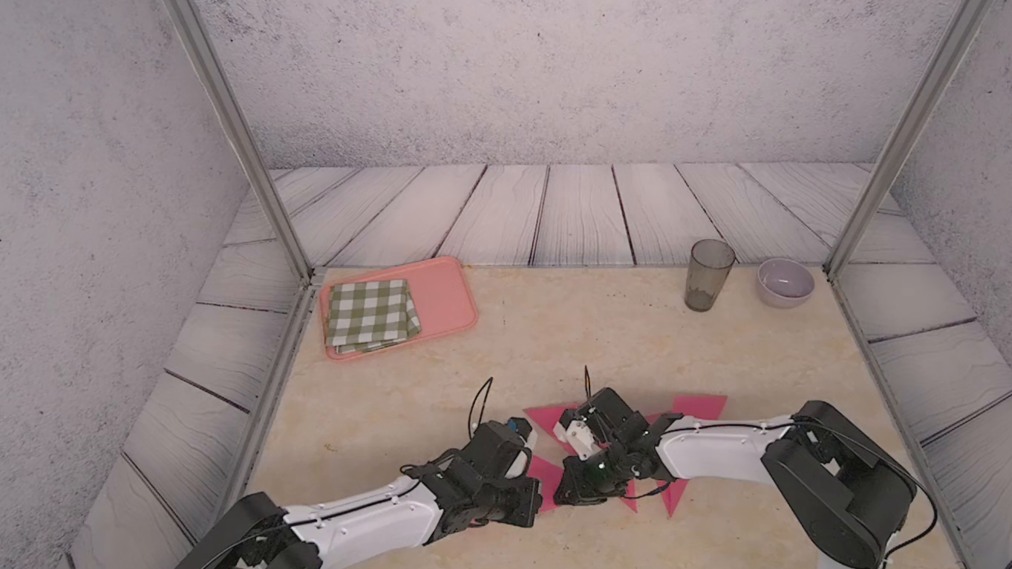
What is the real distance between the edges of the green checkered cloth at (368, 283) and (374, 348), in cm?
16.7
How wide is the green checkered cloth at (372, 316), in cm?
18.2
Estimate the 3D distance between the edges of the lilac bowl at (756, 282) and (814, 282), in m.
0.118
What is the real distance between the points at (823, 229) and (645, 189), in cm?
40.6
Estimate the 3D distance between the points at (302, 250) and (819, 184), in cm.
109.0
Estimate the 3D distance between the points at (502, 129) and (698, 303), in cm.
52.1
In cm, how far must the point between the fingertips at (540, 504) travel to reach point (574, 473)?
9.6
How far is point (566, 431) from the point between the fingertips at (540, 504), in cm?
11.8
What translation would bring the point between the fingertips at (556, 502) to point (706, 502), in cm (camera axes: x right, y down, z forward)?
23.8, -0.2, -0.5
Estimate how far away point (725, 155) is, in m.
1.073
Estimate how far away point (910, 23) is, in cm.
88.5
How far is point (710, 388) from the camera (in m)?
1.043
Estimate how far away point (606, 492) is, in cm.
81.5
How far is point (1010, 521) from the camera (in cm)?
81.6
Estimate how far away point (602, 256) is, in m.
1.263
